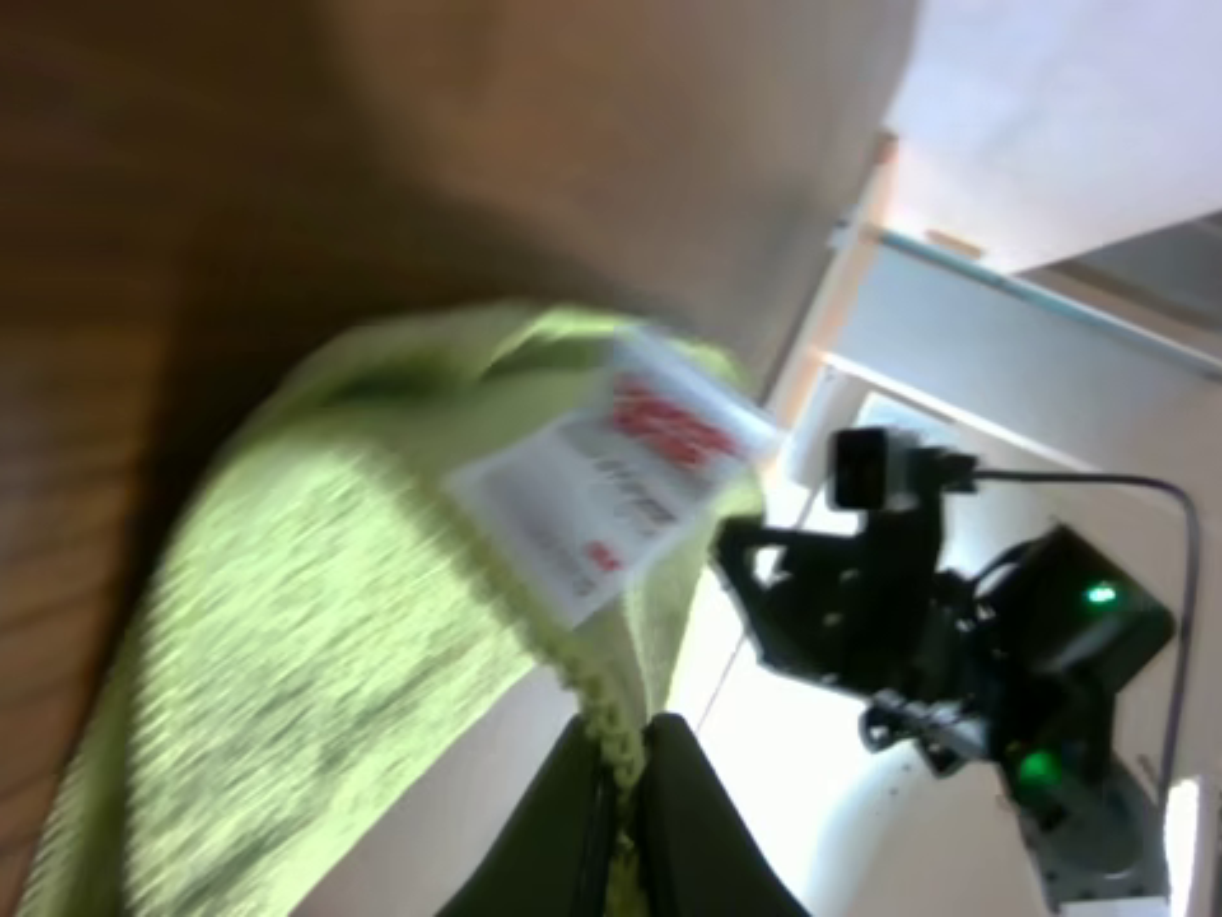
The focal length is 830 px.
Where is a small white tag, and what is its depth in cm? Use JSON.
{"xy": [581, 497], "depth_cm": 13.1}
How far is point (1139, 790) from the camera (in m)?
0.383
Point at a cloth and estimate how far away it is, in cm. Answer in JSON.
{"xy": [339, 625], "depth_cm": 14.3}
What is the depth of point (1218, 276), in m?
1.908
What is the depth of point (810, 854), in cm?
317.5
